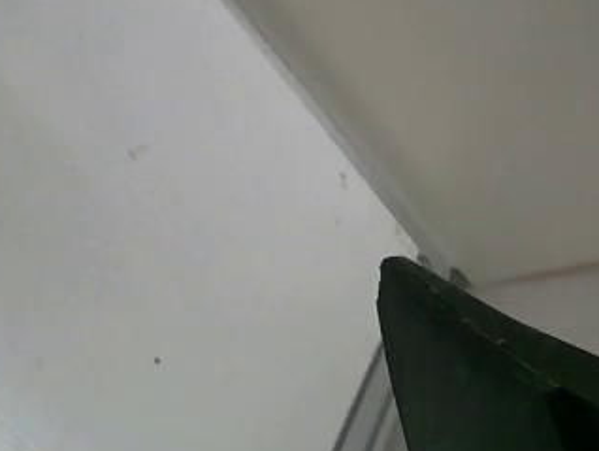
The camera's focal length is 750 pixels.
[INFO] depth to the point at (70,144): 19.1 in
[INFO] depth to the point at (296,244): 24.3 in
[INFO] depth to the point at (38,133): 18.5 in
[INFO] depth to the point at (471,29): 23.9 in
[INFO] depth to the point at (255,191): 23.6 in
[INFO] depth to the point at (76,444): 17.2 in
